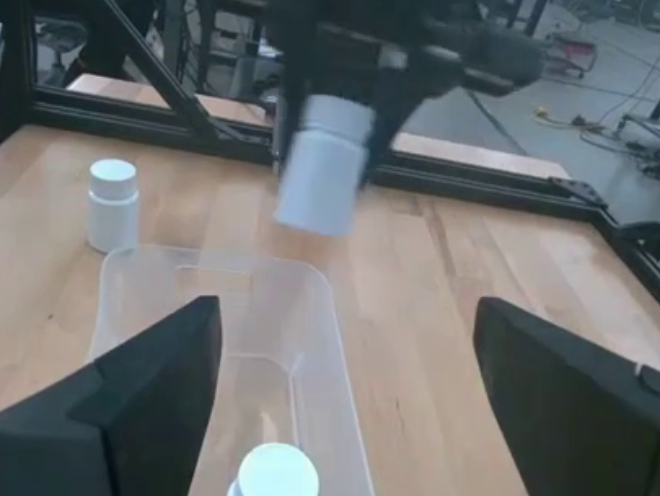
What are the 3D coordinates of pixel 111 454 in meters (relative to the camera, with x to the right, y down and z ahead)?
(-0.024, 0.022, 0.056)

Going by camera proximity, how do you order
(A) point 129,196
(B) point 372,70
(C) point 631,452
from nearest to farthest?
(C) point 631,452
(B) point 372,70
(A) point 129,196

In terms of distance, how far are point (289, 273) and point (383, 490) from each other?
16.1cm

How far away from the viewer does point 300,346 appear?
0.388 meters

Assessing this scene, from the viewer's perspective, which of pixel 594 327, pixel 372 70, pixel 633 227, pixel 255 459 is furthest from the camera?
pixel 633 227

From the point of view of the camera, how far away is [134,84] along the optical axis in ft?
2.408

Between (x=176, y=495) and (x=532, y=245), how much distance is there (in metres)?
0.592

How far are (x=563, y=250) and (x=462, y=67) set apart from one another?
410mm

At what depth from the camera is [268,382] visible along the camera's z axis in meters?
0.358

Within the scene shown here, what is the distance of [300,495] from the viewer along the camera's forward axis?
0.726 ft

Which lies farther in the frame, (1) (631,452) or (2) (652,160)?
(2) (652,160)

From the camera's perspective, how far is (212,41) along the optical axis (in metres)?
3.142

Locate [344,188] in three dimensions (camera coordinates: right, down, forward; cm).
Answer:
(0.7, -3.1, 27.5)

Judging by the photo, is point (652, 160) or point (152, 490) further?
point (652, 160)

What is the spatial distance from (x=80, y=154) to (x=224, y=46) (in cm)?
292.5

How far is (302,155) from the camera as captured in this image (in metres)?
0.274

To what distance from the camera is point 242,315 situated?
0.401 m

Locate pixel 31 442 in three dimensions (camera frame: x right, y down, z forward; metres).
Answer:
(-0.025, 0.016, 0.042)

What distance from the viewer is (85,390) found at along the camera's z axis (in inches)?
2.56

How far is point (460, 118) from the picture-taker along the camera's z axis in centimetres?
392.9

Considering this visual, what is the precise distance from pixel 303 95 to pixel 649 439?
0.799ft

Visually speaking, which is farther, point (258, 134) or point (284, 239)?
point (258, 134)

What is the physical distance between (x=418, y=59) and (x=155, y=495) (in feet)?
0.807
